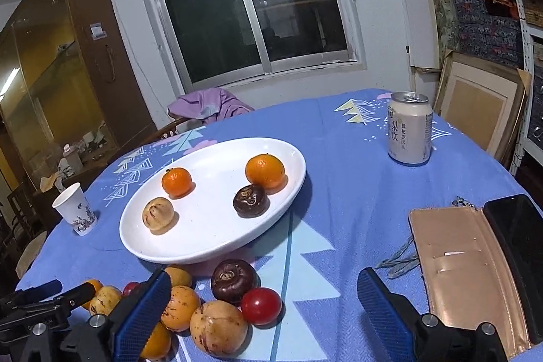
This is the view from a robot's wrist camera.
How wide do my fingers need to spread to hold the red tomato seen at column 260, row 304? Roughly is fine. Somewhere near 3 centimeters.
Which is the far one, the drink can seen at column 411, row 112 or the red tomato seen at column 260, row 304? Looks like the drink can.
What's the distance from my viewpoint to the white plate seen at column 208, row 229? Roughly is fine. Close to 27 centimeters.
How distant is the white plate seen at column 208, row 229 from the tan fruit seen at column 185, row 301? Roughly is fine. It comes to 11 centimeters.
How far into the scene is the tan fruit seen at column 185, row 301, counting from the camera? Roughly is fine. It's roughly 17 centimeters from the lens.
